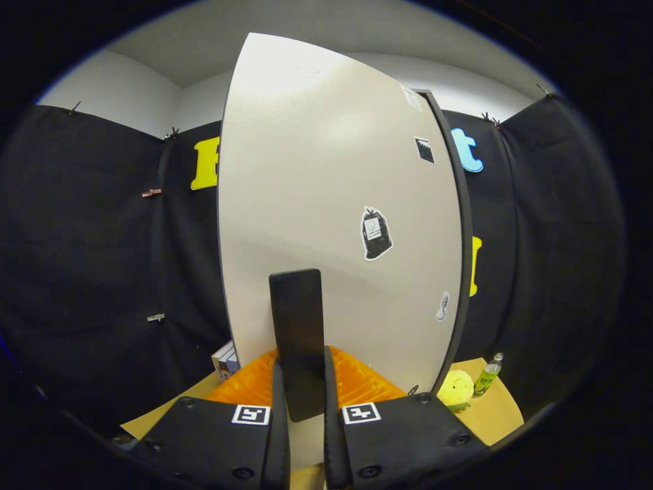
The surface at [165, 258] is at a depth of 83.3 cm.
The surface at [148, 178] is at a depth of 76.1 cm.
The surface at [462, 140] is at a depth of 73.7 cm.
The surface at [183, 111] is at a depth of 89.6 cm.
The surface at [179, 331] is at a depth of 83.6 cm.
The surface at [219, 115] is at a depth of 87.2 cm.
